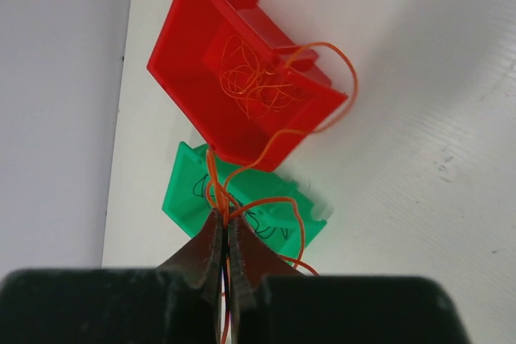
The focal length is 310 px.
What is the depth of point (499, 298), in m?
0.280
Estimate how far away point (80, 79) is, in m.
0.491
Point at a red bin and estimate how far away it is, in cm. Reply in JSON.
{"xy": [245, 97], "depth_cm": 36.8}
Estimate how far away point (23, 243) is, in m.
0.627
